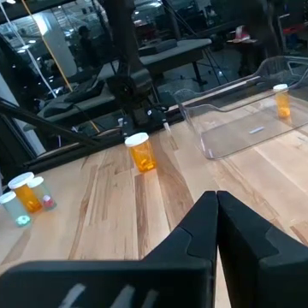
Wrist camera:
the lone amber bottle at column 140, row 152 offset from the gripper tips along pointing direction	38.8 cm
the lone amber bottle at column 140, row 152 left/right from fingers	left by 10.8 cm
